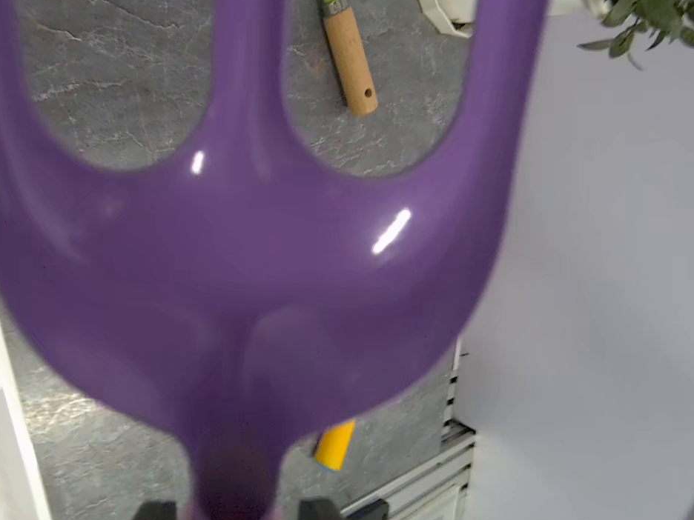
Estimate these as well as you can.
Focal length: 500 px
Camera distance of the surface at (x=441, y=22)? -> It's 50.3 cm away.
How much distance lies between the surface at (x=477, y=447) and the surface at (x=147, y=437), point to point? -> They're about 56.2 cm apart.
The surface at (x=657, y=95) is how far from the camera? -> Roughly 59.8 cm from the viewpoint.
